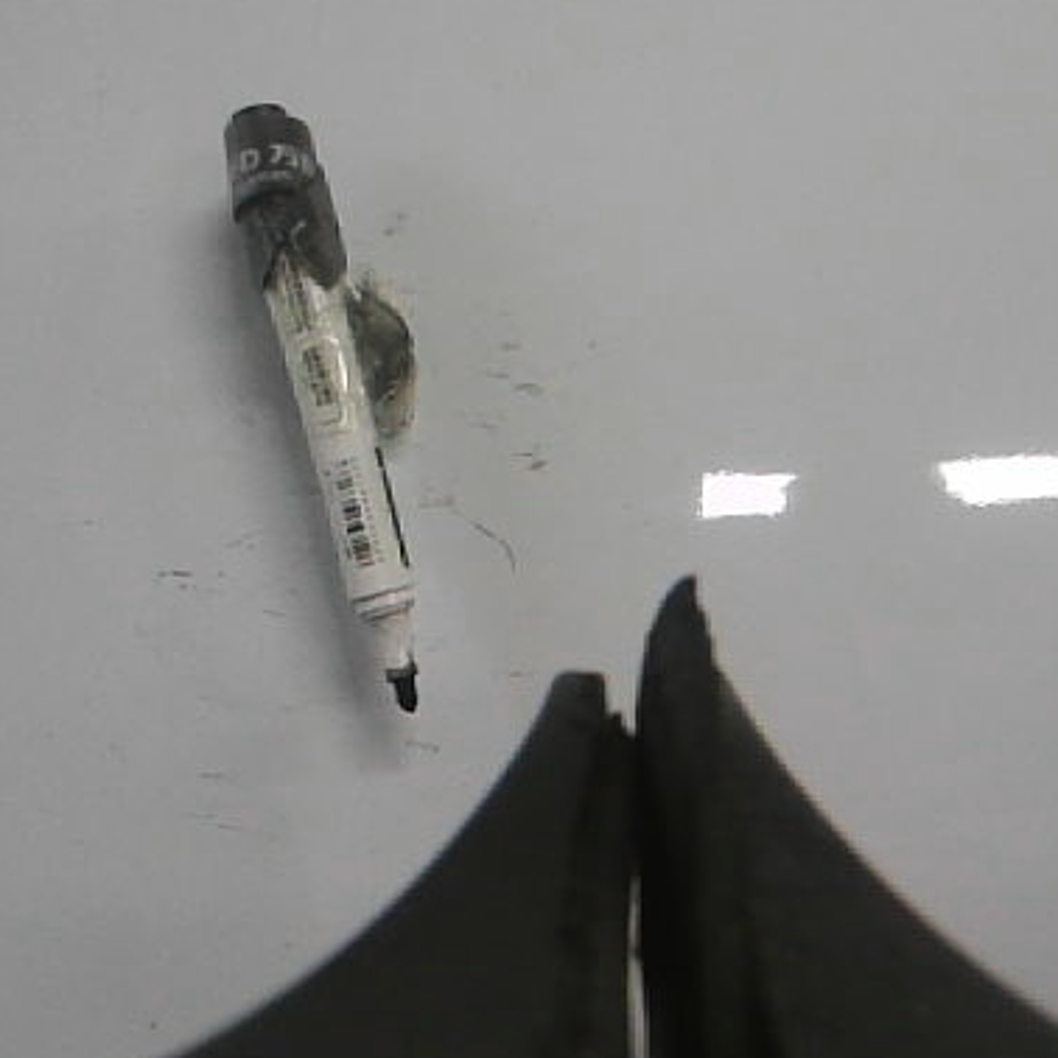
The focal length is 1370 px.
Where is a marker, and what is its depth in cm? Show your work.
Pixel: (286, 216)
Edges: (254, 108), (416, 676)
Apparent size = sqrt((416 - 254)**2 + (676 - 108)**2) = 591 px
Real size ~ 13.1 cm
Distance = focal length * real size / apparent size = 1370 * 13.1 / 591 = 30.4 cm
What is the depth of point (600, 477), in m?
0.328
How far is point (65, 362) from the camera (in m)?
0.325
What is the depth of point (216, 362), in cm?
32.7
